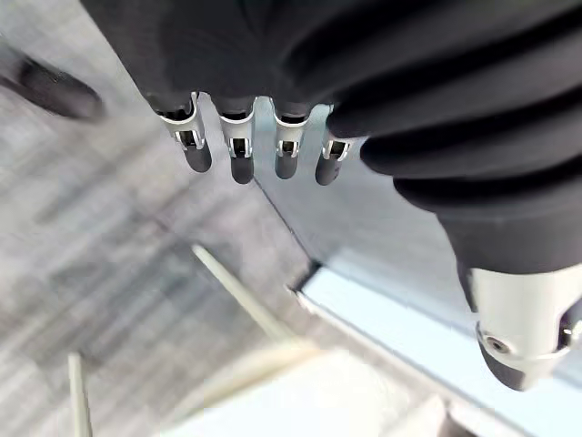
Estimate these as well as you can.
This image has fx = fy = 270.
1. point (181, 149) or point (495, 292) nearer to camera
point (495, 292)
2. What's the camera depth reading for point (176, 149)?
60.5 centimetres
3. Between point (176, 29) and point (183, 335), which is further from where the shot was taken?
point (183, 335)
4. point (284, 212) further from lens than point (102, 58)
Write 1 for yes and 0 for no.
1
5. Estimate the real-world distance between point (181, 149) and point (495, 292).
63.1 centimetres
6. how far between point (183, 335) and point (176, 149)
47.8 centimetres
